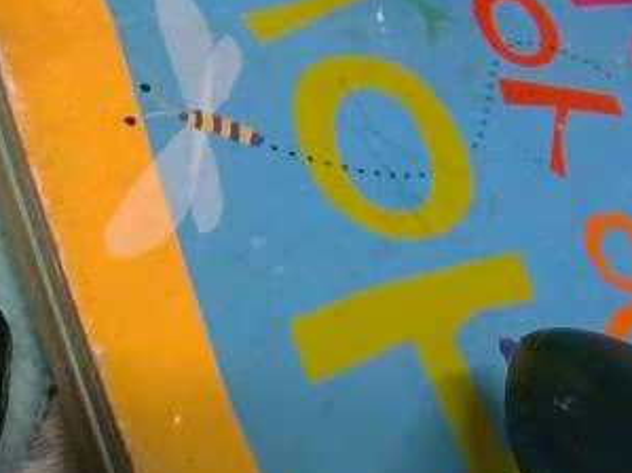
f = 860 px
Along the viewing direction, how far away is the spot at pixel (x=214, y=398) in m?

0.097

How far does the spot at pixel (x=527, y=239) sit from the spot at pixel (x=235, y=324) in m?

0.055

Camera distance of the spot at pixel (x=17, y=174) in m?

0.097

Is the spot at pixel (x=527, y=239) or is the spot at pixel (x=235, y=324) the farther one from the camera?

spot at pixel (x=527, y=239)

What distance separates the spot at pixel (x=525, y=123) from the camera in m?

0.147

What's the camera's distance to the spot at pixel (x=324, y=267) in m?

0.113

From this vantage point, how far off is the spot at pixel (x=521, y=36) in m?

0.156

